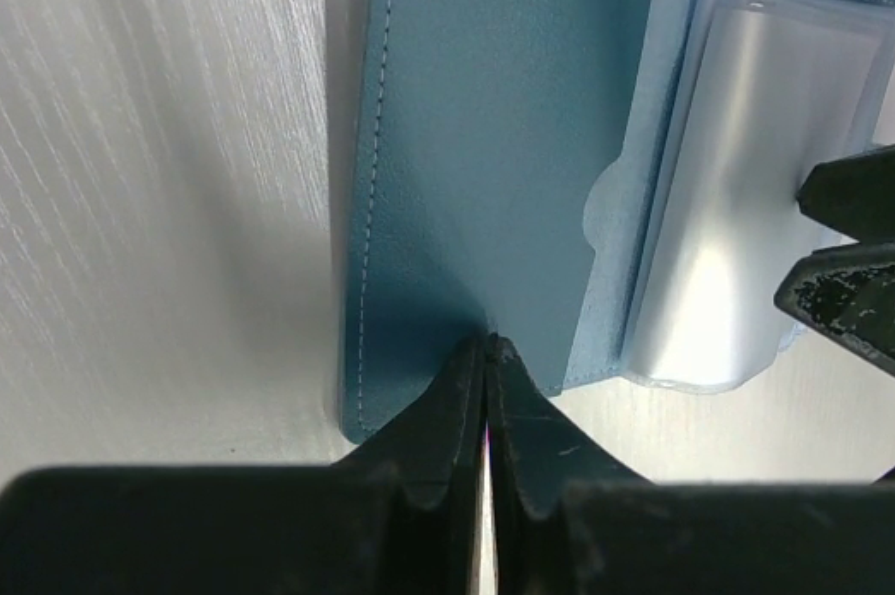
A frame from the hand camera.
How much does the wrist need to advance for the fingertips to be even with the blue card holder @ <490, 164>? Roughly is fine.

Around 2 cm

